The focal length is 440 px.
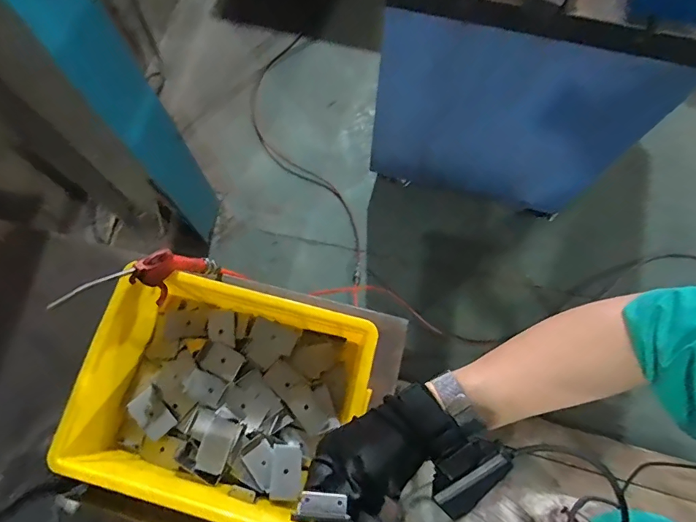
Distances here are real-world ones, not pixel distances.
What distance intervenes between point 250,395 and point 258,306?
0.13 m

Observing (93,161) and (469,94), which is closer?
(469,94)

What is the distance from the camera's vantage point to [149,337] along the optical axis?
0.61m

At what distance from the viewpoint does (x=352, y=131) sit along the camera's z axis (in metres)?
1.64

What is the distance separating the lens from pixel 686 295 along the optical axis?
33.0 centimetres

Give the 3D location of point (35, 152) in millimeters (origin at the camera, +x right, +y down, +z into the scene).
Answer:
(-762, -262, 1052)

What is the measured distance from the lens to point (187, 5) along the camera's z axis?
1716 millimetres

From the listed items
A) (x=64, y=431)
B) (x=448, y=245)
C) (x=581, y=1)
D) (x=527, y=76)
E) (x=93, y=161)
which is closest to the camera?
(x=64, y=431)

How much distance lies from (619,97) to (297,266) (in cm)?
97.1

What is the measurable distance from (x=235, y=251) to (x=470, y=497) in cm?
121.6

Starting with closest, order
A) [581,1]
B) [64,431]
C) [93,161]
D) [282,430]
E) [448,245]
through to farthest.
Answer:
[64,431] < [282,430] < [581,1] < [93,161] < [448,245]

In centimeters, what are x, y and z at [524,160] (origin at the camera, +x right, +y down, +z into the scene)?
(49.2, -28.1, 126.7)

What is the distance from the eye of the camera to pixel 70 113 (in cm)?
102.0

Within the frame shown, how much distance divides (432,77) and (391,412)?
868 millimetres

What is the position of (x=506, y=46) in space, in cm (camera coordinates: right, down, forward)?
(30.9, -42.1, 89.1)

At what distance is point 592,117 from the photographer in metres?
1.07

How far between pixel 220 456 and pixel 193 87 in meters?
1.55

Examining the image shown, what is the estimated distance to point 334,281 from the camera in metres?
1.47

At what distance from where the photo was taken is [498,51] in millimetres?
913

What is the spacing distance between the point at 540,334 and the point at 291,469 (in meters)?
0.36

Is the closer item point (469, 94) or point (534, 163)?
point (469, 94)

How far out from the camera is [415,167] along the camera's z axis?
1404 mm

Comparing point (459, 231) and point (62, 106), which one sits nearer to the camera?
point (62, 106)
